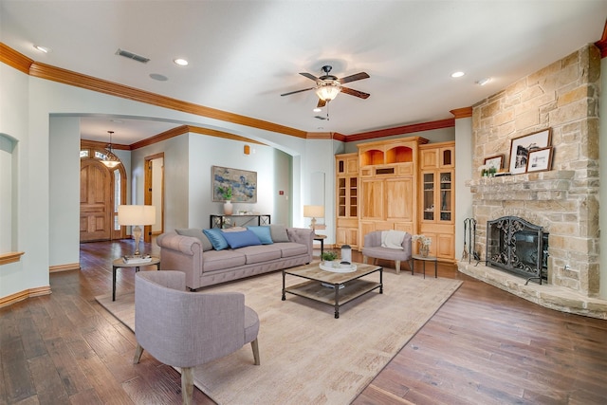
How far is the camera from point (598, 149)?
3.37 metres

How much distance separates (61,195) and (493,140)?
758 centimetres

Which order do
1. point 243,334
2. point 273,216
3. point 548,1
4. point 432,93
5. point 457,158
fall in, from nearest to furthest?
point 243,334 → point 548,1 → point 432,93 → point 457,158 → point 273,216

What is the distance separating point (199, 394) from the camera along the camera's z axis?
1884mm

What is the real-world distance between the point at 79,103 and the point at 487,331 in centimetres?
567

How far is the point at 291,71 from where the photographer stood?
3.80 metres

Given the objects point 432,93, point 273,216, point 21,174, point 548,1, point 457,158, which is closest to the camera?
point 548,1

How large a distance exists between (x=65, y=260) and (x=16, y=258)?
189cm

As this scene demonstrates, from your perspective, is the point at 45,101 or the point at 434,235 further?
the point at 434,235

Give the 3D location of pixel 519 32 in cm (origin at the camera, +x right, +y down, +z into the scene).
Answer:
(225, -177, 300)

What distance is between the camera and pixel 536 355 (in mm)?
2371

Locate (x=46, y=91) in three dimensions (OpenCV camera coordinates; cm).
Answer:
(-333, -144, 374)

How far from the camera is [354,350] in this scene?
2.43m

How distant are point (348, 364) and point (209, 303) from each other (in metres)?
1.20

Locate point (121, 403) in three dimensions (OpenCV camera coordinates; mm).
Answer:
(-1127, 1247, 1784)

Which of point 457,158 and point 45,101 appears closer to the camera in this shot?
point 45,101

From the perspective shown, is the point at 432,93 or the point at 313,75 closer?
the point at 313,75

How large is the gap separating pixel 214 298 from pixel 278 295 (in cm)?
207

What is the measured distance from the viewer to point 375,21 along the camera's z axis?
274 centimetres

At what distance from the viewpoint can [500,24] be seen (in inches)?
111

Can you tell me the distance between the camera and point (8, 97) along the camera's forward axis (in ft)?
10.9

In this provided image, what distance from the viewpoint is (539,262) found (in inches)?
149

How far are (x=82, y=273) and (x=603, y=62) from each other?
791cm
